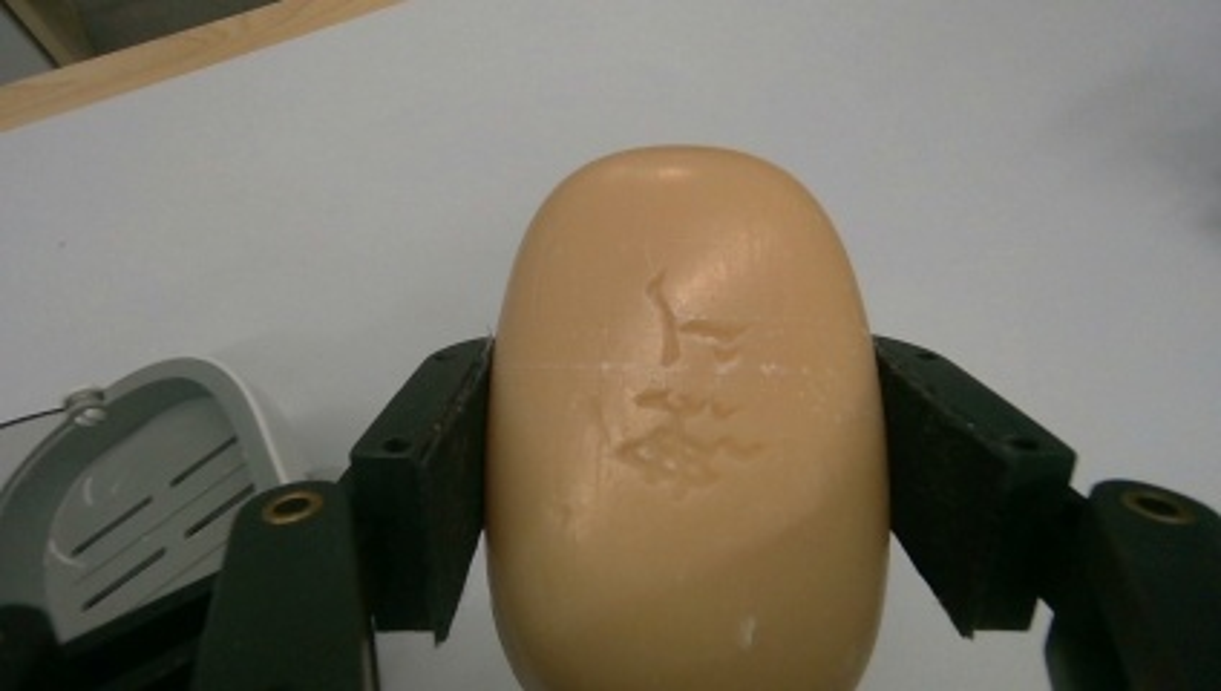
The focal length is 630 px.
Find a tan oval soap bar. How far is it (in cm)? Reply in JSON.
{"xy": [689, 522], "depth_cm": 7.1}
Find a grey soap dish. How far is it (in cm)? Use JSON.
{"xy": [125, 493], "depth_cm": 17.0}
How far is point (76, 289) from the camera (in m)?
0.245
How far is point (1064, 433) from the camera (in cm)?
21.4
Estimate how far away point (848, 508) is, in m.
0.076
